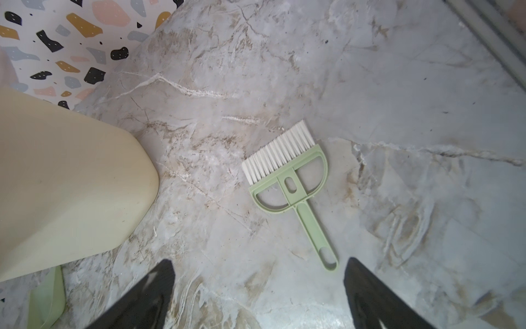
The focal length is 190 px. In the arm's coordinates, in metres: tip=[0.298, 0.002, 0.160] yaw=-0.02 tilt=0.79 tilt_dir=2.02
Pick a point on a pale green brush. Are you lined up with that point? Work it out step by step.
Pale green brush: pixel (297, 198)
Spot straight below the gripper: (306, 232)
Gap right in the picture ≈ -0.009 m
Gap up in the picture ≈ 0.038 m
Picture right, in the arm's axes = (cos(yaw), sin(yaw)) = (cos(-0.02), sin(-0.02)) = (1.000, -0.020)
Picture up, in the arm's axes = (-sin(yaw), cos(yaw)) = (0.020, 1.000)
Move = gap right * picture right + gap up * picture up = -0.009 * (1.000, -0.020) + 0.038 * (0.020, 1.000) = (-0.008, 0.038) m
New position = tip + move = (0.298, 0.002) + (-0.008, 0.038) = (0.290, 0.040) m
Distance to move = sqrt((-0.008)^2 + 0.038^2) = 0.039 m
Lined up (within 0.02 m)? 0.039 >= 0.02, so no
